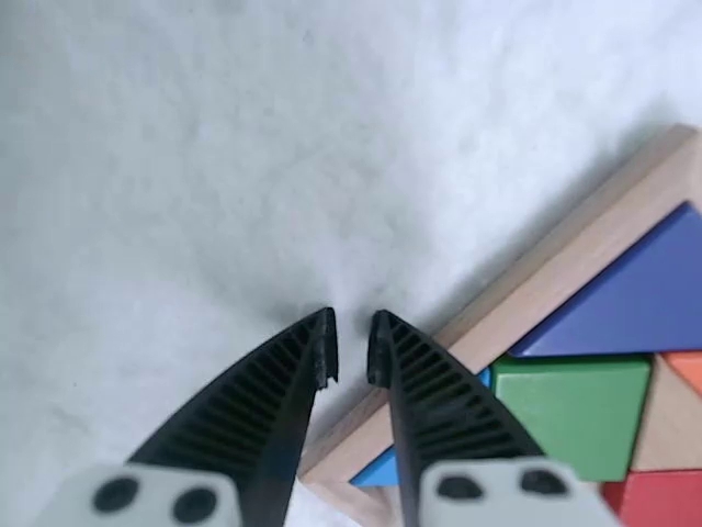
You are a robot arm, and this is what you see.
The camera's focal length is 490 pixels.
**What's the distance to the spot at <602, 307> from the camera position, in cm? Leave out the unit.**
11.7

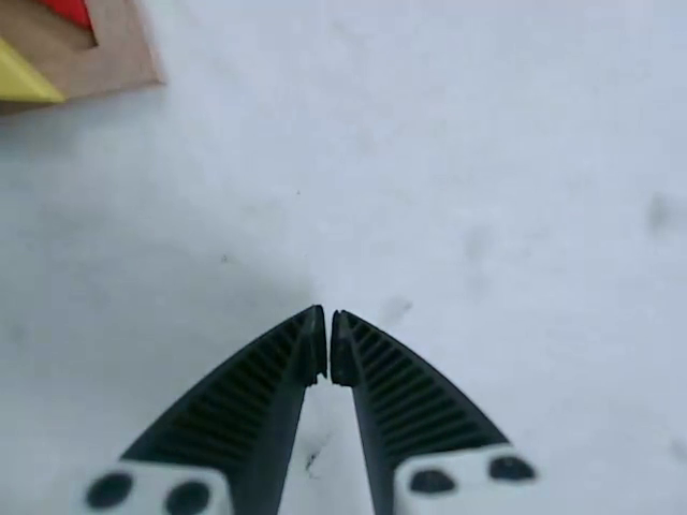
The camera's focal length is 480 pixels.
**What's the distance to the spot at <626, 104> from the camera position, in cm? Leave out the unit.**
14.7

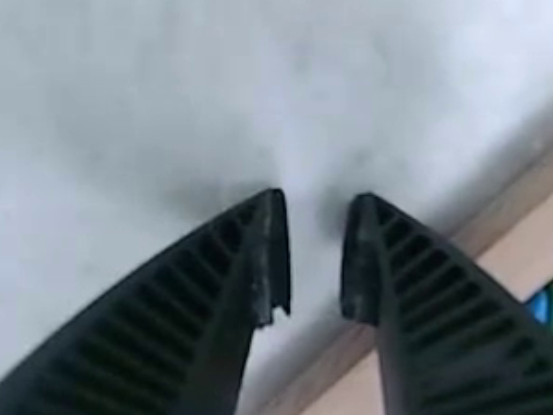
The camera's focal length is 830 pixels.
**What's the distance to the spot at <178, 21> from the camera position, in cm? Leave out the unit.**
11.3

